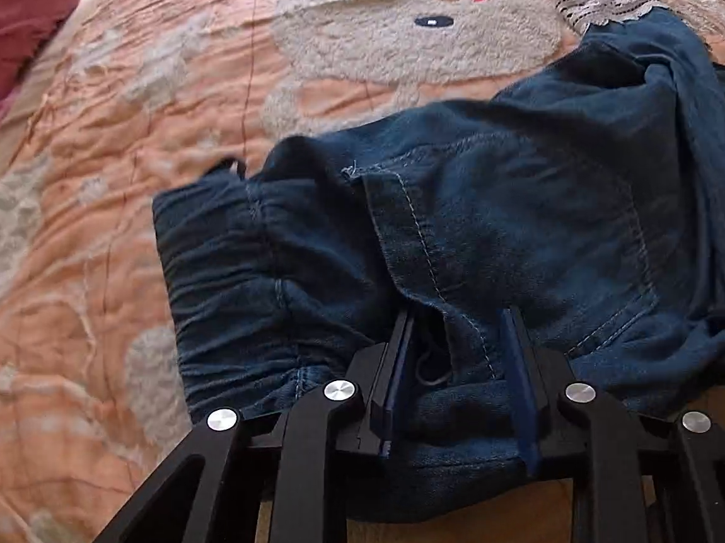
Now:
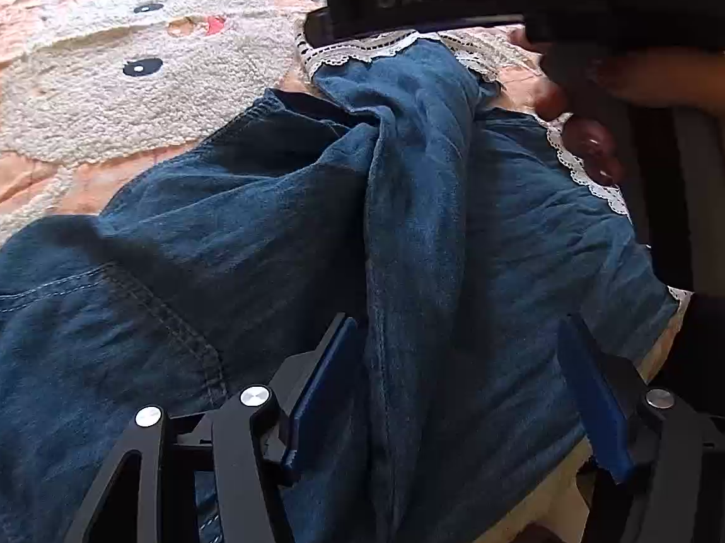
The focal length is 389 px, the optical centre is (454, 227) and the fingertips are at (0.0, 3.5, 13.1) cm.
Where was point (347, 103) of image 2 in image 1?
[630, 51]
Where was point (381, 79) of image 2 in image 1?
[640, 36]
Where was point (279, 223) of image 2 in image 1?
[654, 110]
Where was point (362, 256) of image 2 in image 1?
[685, 139]
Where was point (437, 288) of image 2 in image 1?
out of view
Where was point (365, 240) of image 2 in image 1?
[687, 130]
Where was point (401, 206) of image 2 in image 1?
[700, 116]
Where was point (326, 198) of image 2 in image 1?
[669, 101]
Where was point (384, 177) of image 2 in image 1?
[689, 95]
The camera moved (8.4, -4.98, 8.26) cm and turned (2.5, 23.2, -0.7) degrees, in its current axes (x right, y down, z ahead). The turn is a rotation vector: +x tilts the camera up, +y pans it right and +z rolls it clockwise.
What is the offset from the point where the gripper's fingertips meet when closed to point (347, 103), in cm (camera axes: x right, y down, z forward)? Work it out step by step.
In image 1: (630, 51)
Lens distortion: too large to triangulate
Estimated depth ≈ 19.8 cm
Right of the camera ≈ -5.8 cm
Down from the camera ≈ -6.7 cm
Offset = (right, down, depth) - fingertips = (-5.8, -6.7, 19.8) - (0.0, 3.5, 13.1) = (-5.8, -10.2, 6.7) cm
Would the fingertips close on that exact spot? no
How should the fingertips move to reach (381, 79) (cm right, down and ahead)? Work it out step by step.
In image 1: (640, 36)
Lens distortion: too large to triangulate
Estimated depth ≈ 22.1 cm
Right of the camera ≈ -4.4 cm
Down from the camera ≈ -9.0 cm
Offset = (right, down, depth) - fingertips = (-4.4, -9.0, 22.1) - (0.0, 3.5, 13.1) = (-4.4, -12.5, 9.0) cm
Would the fingertips close on that exact spot? no
